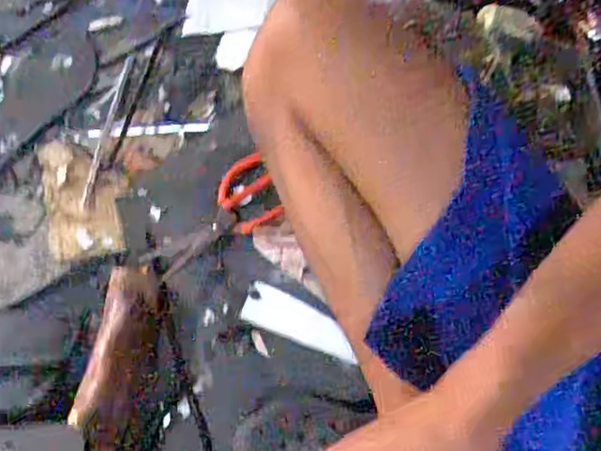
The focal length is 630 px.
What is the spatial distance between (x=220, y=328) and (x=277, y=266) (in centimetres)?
8.8

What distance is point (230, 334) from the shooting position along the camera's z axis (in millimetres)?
603

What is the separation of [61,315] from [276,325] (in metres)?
0.22

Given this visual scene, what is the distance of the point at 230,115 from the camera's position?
785 mm

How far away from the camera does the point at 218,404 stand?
0.57 meters

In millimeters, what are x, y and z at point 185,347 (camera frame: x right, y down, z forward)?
(-113, 119, 587)

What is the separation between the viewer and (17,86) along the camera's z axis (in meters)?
0.78

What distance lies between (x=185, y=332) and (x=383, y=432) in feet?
1.04

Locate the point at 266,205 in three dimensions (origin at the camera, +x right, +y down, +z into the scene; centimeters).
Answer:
(-3.9, -1.7, 67.5)

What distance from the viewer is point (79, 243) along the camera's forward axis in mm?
666

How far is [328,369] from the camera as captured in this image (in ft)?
1.94

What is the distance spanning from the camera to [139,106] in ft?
2.58

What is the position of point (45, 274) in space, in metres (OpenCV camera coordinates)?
(-0.272, 0.053, 0.644)

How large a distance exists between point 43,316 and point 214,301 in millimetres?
176

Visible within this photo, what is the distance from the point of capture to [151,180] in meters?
0.73

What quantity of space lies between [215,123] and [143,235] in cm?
18.8

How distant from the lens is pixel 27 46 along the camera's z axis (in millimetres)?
811

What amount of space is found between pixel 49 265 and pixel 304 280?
27.3 cm
